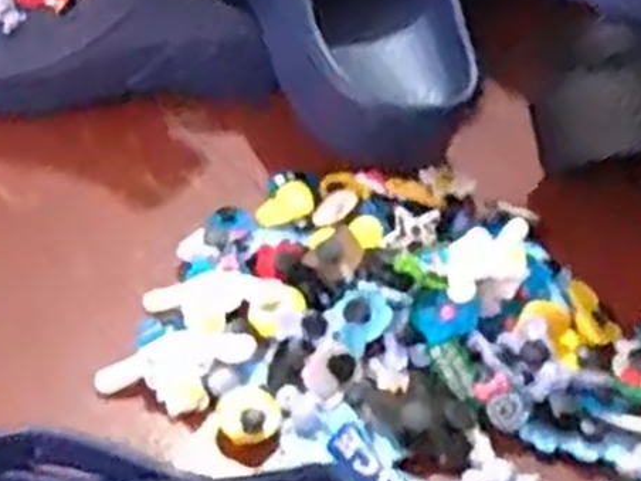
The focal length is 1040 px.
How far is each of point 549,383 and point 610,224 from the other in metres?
0.126

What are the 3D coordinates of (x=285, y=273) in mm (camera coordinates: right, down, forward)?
(-15, 14, 444)

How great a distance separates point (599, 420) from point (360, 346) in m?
0.091

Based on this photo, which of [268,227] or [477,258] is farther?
[268,227]

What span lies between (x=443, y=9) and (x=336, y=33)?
0.055 m

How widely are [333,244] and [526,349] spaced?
9.6 cm

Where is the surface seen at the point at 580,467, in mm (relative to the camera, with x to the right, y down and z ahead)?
(93, 82, 398)

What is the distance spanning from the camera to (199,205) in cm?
49.8

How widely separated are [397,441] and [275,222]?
5.31 inches

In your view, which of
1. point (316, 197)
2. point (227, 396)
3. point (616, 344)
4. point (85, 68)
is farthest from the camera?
point (85, 68)

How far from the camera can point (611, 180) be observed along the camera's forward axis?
0.510 metres

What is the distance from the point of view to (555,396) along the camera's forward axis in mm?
413

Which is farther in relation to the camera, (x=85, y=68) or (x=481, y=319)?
(x=85, y=68)

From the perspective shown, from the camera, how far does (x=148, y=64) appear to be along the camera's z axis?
0.569 m

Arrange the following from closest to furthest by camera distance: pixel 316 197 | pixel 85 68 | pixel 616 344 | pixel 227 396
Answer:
pixel 227 396 → pixel 616 344 → pixel 316 197 → pixel 85 68

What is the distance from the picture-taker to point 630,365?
1.421 feet

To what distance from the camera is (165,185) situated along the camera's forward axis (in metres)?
0.510

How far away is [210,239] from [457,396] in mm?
135

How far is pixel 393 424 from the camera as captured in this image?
397mm

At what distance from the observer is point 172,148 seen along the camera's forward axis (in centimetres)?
53.4

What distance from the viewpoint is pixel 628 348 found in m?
0.441

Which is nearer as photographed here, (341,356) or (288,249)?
(341,356)

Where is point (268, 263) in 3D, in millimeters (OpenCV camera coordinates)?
(-23, 10, 448)
